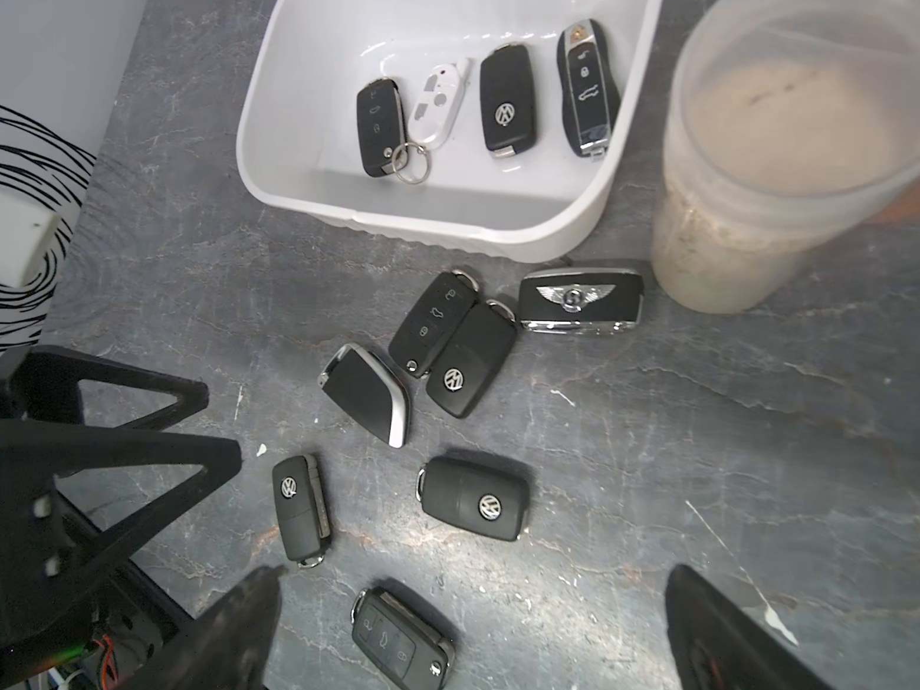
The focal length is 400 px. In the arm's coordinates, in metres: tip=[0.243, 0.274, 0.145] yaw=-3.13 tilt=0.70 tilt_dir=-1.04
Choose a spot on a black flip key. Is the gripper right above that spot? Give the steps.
Black flip key: pixel (507, 97)
Where the gripper would land: (571, 479)
Gap right in the picture ~ -0.032 m
Gap up in the picture ~ 0.215 m
Picture right, in the arm's axes = (cos(yaw), sin(yaw)) = (cos(-3.13), sin(-3.13)) = (-1.000, -0.012)
Picture up, in the arm's axes = (-sin(yaw), cos(yaw)) = (0.012, -1.000)
Move = gap right * picture right + gap up * picture up = -0.032 * (-1.000, -0.012) + 0.215 * (0.012, -1.000) = (0.035, -0.215) m
New position = tip + move = (0.243, 0.274) + (0.035, -0.215) = (0.278, 0.059) m
Distance to move = sqrt(0.035**2 + (-0.215)**2) = 0.218 m
Lined up (within 0.02 m)? 0.218 >= 0.02, so no
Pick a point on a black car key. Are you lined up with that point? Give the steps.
Black car key: pixel (397, 640)
Where the gripper would land: (571, 479)
Gap right in the picture ~ -0.098 m
Gap up in the picture ~ -0.089 m
Picture right, in the arm's axes = (cos(yaw), sin(yaw)) = (cos(-3.13), sin(-3.13)) = (-1.000, -0.012)
Picture up, in the arm's axes = (-sin(yaw), cos(yaw)) = (0.012, -1.000)
Move = gap right * picture right + gap up * picture up = -0.098 * (-1.000, -0.012) + (-0.089) * (0.012, -1.000) = (0.097, 0.090) m
New position = tip + move = (0.243, 0.274) + (0.097, 0.090) = (0.340, 0.364) m
Distance to move = sqrt(0.097**2 + 0.090**2) = 0.132 m
Lined up (within 0.02 m)? 0.132 >= 0.02, so no
